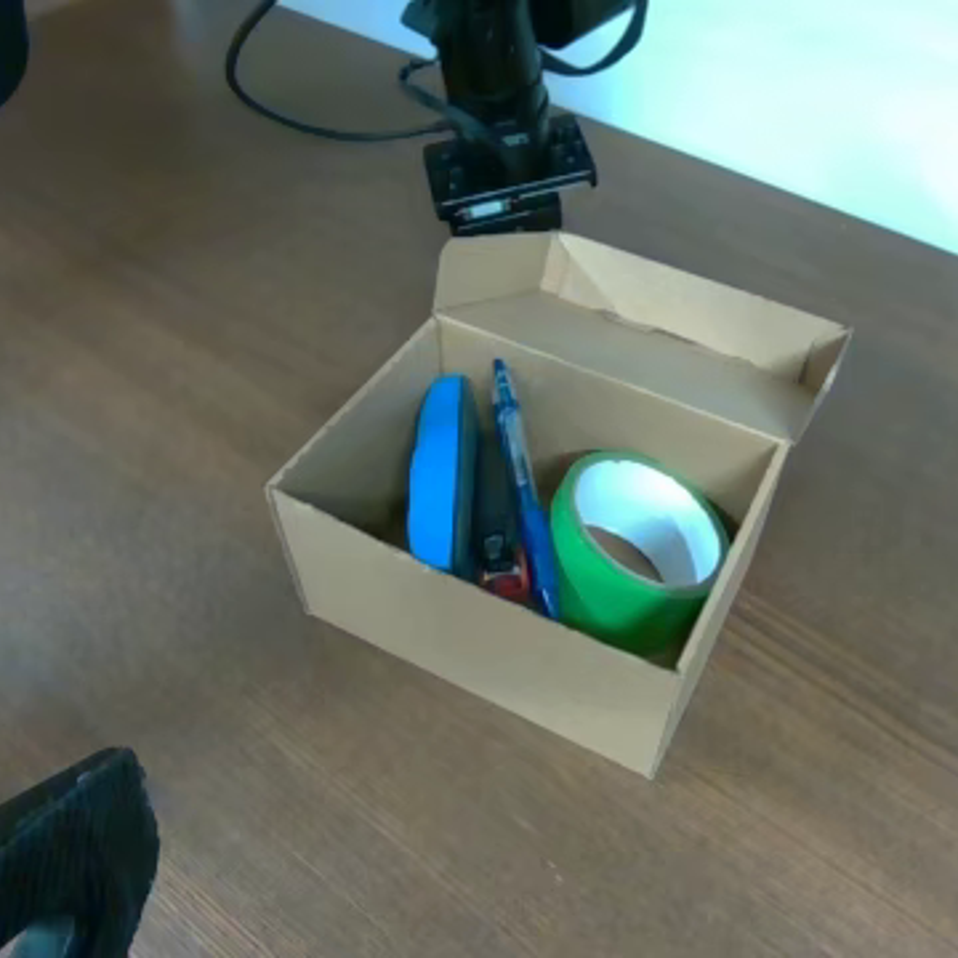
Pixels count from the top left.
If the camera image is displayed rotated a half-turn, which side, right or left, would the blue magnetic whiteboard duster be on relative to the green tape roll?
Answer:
right
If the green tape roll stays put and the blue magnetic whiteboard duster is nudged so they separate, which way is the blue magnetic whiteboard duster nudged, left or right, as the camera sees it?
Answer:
left
